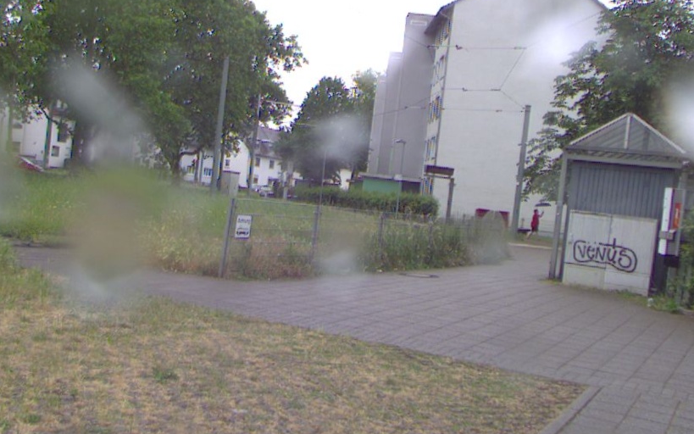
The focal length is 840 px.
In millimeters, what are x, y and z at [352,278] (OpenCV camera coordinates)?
(68, 982, 13942)

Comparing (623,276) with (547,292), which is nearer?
(547,292)

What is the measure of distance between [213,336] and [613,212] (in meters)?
10.9

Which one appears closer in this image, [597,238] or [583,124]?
[597,238]

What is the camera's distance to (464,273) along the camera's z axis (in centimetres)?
1731

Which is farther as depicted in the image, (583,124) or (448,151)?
(448,151)

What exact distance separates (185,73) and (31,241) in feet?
109

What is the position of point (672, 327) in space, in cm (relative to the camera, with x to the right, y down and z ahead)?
(431, 142, 1154)

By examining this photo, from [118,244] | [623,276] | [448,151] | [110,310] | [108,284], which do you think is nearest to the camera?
[110,310]

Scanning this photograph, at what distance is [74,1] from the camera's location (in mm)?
38839

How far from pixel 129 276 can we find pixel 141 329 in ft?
12.0

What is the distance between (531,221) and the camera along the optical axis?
4457 centimetres

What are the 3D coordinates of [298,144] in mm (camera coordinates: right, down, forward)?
(-4404, -6178, 73947)

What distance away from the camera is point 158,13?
1307 inches

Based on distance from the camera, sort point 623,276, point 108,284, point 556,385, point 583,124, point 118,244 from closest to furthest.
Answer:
1. point 556,385
2. point 108,284
3. point 118,244
4. point 623,276
5. point 583,124

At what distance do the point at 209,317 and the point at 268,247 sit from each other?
17.1 ft

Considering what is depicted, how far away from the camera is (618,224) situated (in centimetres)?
1598

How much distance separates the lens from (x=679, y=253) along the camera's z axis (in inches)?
533

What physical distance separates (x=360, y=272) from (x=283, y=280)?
2.97 m

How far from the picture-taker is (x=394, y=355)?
7679mm

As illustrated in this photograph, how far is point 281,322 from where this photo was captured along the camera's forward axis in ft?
28.1

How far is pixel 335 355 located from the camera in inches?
289

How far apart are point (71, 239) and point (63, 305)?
21.7ft
